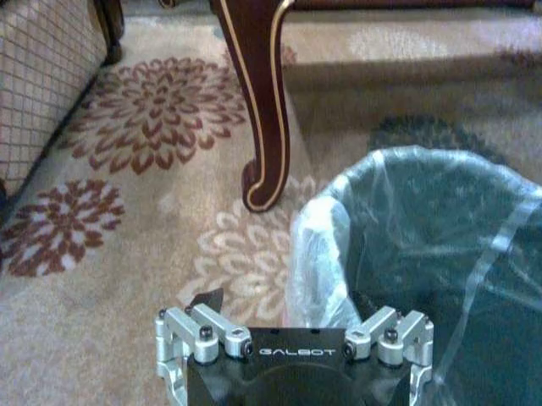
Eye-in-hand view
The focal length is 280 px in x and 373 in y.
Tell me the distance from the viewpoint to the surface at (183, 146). 30.1 inches
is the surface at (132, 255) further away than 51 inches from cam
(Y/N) N
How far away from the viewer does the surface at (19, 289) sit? 19.1 inches
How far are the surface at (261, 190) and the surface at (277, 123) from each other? 4.9 inches
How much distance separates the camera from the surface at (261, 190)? 23.8 inches
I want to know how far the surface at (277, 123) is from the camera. 20.9 inches
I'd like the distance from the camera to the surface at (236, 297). 18.9 inches
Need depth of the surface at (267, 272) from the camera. 20.2 inches
